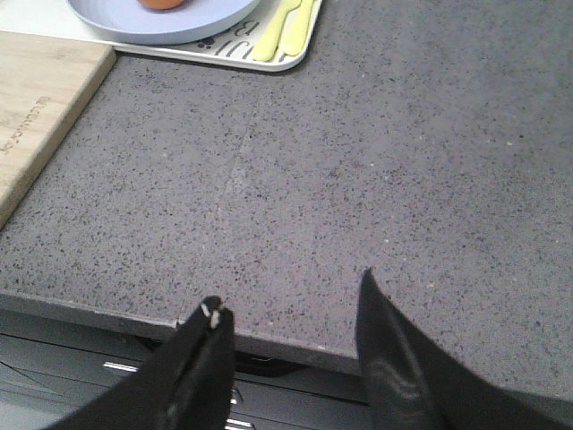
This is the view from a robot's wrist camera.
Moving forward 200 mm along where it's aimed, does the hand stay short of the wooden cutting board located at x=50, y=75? yes
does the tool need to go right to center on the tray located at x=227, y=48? no
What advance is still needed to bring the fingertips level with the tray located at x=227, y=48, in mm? ~382 mm
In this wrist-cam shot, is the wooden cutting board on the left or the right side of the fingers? left
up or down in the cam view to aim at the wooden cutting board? up
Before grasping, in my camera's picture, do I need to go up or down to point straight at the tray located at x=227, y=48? up
